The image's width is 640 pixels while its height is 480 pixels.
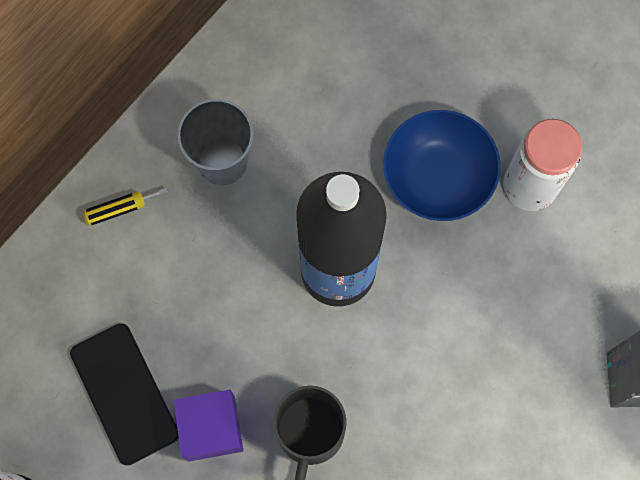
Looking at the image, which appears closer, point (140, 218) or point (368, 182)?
point (368, 182)

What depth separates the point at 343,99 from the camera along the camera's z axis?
137.3 centimetres

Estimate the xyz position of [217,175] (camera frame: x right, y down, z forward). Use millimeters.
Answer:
(-117, -74, 1281)

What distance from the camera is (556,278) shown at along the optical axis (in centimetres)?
131.5

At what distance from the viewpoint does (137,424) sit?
126.4 centimetres

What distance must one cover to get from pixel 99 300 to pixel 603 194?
0.610 meters

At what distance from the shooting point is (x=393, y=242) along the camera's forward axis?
4.352ft

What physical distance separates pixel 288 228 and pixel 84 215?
0.240 m

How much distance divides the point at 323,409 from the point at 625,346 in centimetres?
34.0

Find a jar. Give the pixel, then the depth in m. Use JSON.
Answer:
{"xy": [542, 164], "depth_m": 1.197}

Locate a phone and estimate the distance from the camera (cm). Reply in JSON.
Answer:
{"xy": [124, 394], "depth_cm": 127.3}

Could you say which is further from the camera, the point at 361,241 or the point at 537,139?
the point at 537,139

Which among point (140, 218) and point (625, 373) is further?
point (140, 218)

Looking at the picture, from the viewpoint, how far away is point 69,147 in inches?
59.82

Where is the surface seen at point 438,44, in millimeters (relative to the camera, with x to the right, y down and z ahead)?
(147, -242, 1392)

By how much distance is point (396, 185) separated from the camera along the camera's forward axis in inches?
52.07

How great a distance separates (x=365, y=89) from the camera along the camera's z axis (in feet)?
4.516

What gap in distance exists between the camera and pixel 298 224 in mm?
1089

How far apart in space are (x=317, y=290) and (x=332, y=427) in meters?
0.156
